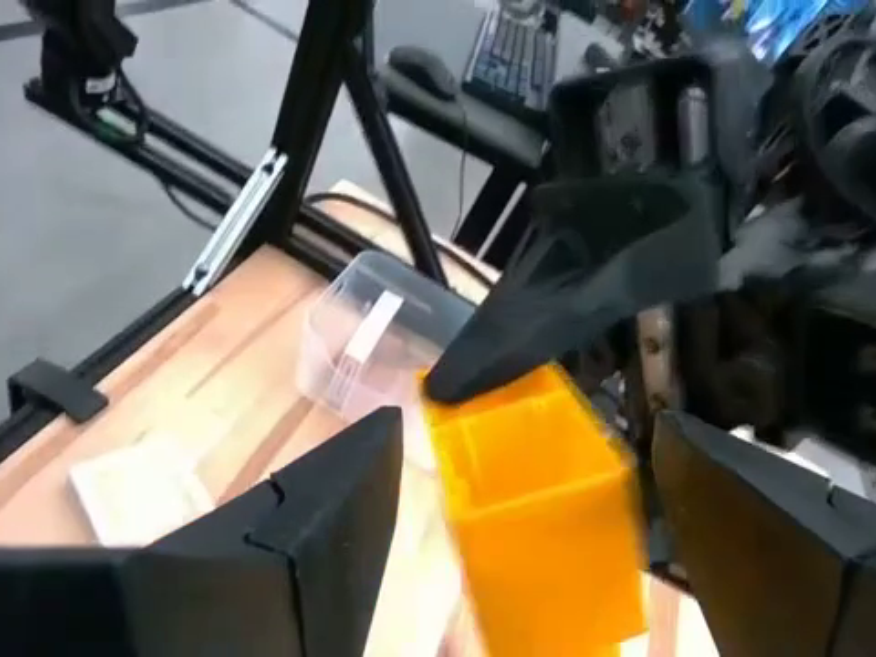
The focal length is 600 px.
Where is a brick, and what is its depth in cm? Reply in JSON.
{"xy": [542, 488], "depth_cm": 10.1}
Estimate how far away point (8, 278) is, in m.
1.372
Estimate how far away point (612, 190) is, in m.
0.158
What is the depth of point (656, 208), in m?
0.150
